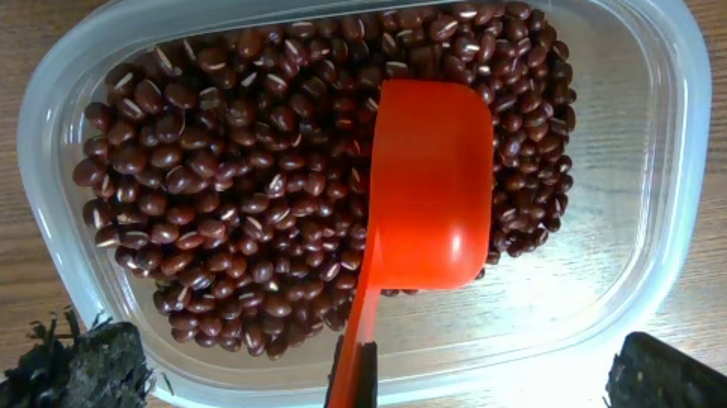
Does the container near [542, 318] lie closer than 30 centimeters to the tips of the claw? Reply YES or NO.
YES
Which way should I jog the tool to line it up with the scoop, left or right?
right
Measure how far the scoop sits above or below the gripper's centerline in the wrist view. Use centimetres.
2.3 up
how far in front of the tool tip is the scoop, along the approach
Use centimetres. Just the number.
3.6
